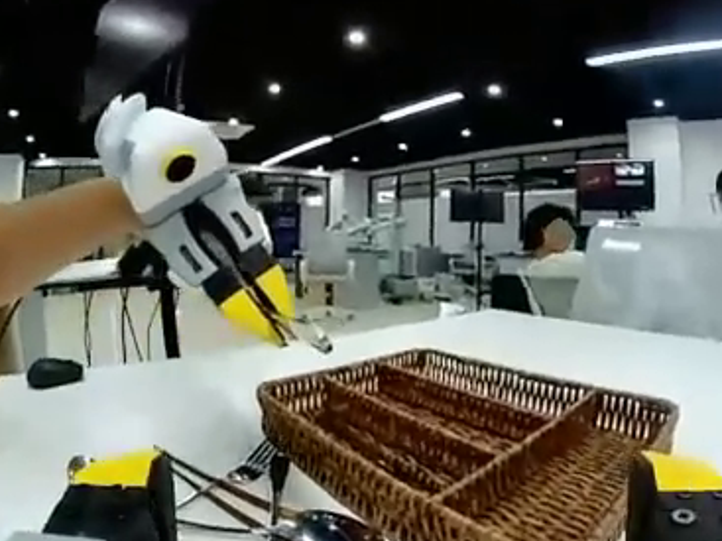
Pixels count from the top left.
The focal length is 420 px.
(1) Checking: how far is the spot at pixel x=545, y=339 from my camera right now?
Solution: 77.8 cm.
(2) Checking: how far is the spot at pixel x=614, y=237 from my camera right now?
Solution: 98.5 cm.
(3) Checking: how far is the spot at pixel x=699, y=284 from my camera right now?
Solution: 74.7 cm.
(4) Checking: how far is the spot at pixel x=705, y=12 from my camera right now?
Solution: 187.1 cm.
